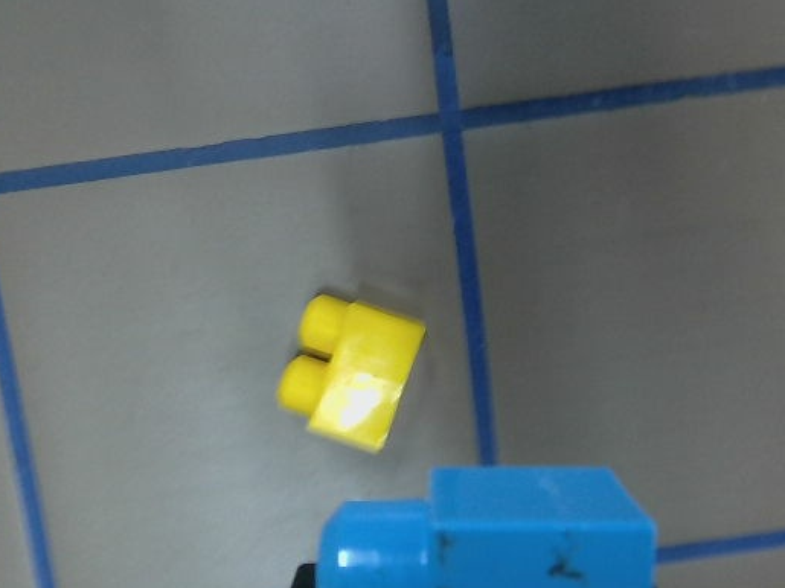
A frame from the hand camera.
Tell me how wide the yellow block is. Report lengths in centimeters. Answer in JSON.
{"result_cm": 5.3}
